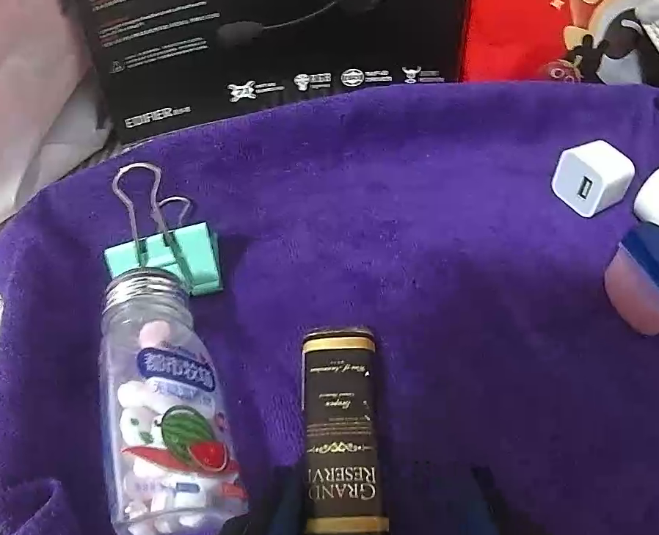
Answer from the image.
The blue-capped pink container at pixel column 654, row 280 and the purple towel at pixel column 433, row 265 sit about 8.4 centimetres from each other.
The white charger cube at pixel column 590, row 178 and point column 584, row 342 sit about 7.8 centimetres from each other.
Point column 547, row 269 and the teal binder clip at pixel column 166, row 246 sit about 14.7 centimetres from each other.
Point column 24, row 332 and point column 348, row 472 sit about 12.1 centimetres from each other.
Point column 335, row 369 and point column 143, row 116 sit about 20.2 centimetres from each other.
